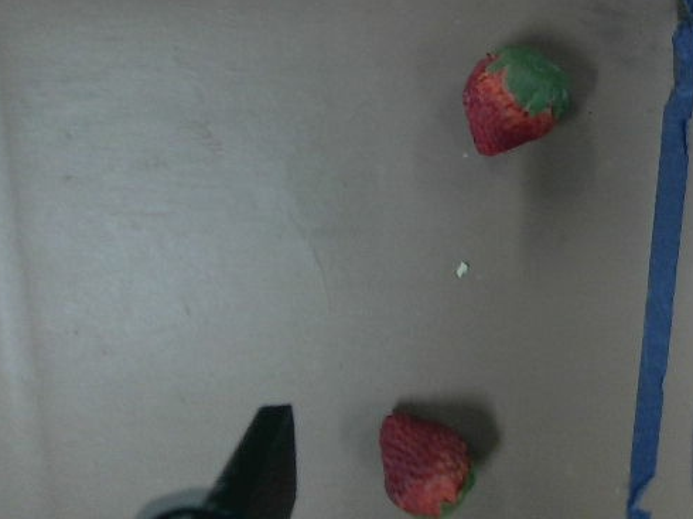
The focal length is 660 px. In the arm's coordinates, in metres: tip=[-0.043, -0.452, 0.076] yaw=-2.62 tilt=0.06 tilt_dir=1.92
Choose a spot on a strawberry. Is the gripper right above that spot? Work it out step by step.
Strawberry: pixel (516, 91)
Where the gripper would land: (479, 302)
Gap right in the picture ~ 0.011 m
Gap up in the picture ~ 0.078 m
Picture right, in the arm's axes = (cos(yaw), sin(yaw)) = (cos(-2.62), sin(-2.62)) = (-0.867, -0.498)
Picture up, in the arm's axes = (-sin(yaw), cos(yaw)) = (0.498, -0.867)
Move = gap right * picture right + gap up * picture up = 0.011 * (-0.867, -0.498) + 0.078 * (0.498, -0.867) = (0.029, -0.073) m
Target = tip + move = (-0.043, -0.452) + (0.029, -0.073) = (-0.014, -0.525) m
Length of the move = sqrt(0.029**2 + (-0.073)**2) = 0.079 m
Lined up (within 0.02 m)? 0.079 >= 0.02, so no
